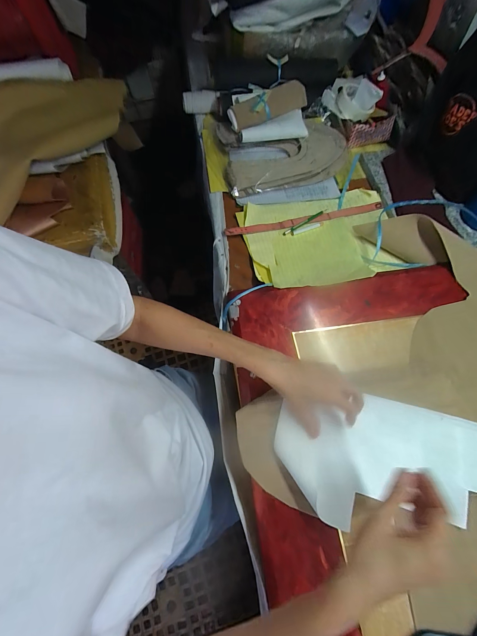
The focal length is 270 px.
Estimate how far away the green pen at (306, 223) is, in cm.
60.8
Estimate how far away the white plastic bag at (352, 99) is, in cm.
71.4
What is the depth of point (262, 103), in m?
0.660
